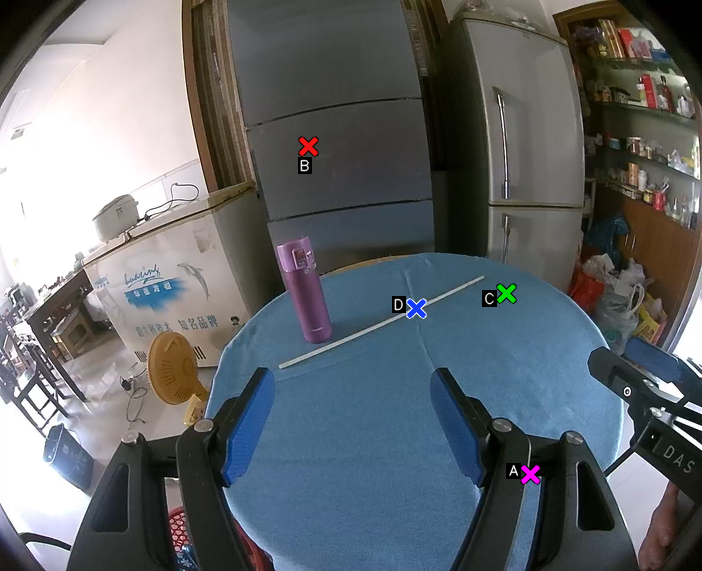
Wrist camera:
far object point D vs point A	point D
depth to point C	0.60 meters
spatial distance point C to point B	0.72 meters
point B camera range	0.73 meters
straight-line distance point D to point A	0.56 meters
